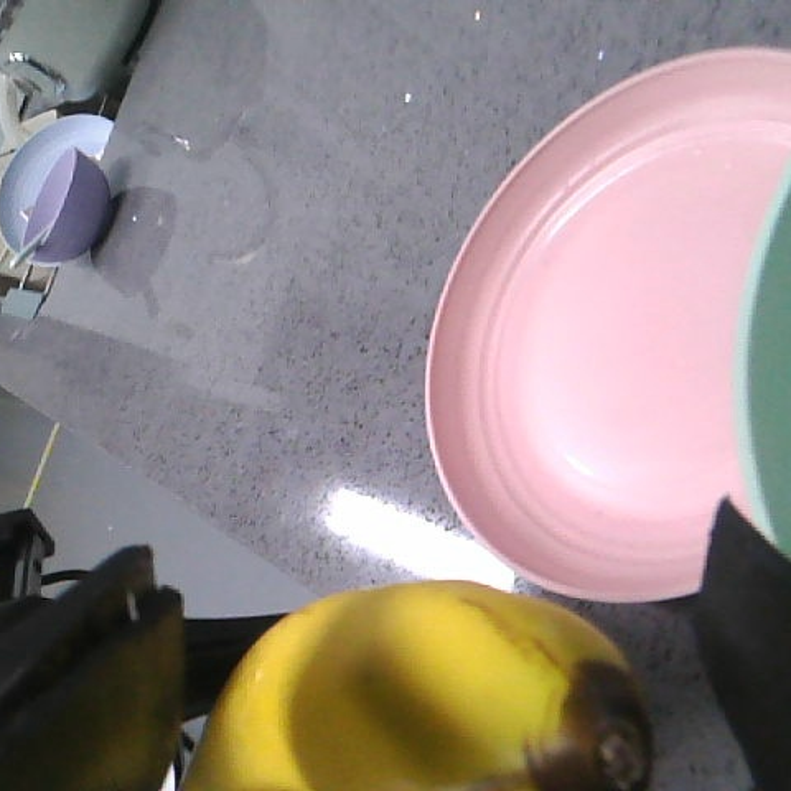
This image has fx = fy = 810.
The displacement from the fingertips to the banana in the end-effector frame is 0.3 centimeters to the left, 0.3 centimeters down and 1.4 centimeters back.
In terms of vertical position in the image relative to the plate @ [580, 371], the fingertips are further down.
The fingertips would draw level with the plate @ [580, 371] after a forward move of 19.7 centimeters.
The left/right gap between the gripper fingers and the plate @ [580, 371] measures 5.9 centimeters to the right.
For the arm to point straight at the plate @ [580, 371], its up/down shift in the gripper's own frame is 3.8 centimeters down.
